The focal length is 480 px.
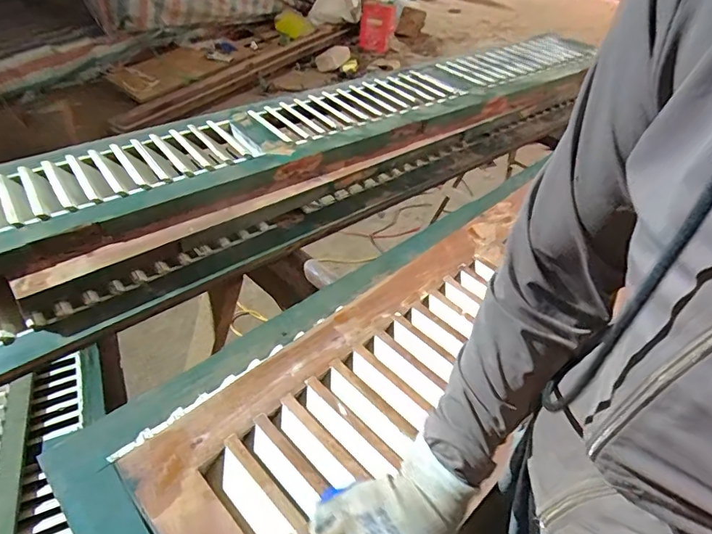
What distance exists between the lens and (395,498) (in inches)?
15.85

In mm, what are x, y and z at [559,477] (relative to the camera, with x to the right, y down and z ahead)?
(147, 153, 359)

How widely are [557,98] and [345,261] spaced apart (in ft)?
3.151

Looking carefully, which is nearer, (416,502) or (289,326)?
(416,502)

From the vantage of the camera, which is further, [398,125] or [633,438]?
[398,125]

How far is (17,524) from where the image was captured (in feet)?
3.310

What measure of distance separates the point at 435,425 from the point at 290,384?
0.218 meters

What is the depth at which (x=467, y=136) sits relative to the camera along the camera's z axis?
47.33 inches

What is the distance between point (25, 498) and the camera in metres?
1.057

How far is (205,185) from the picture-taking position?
82.8 cm

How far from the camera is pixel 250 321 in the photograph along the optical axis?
1.643m

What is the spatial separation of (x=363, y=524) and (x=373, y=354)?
27.5 centimetres

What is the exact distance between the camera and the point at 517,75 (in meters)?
1.337

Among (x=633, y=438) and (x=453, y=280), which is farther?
(x=453, y=280)

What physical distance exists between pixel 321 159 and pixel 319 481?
62.9 centimetres

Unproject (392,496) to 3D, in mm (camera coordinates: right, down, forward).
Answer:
(30, 193, 405)

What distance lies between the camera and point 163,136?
0.942 m

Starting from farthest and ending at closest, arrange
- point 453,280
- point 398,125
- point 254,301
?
1. point 254,301
2. point 398,125
3. point 453,280

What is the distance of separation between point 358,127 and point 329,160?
0.133 metres

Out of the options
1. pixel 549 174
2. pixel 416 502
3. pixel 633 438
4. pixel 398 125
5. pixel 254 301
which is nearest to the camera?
pixel 633 438

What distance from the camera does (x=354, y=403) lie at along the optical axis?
0.583 meters

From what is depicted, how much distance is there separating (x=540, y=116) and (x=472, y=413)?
115.4cm

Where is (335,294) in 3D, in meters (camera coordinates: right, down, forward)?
(-0.034, 0.044, 0.778)
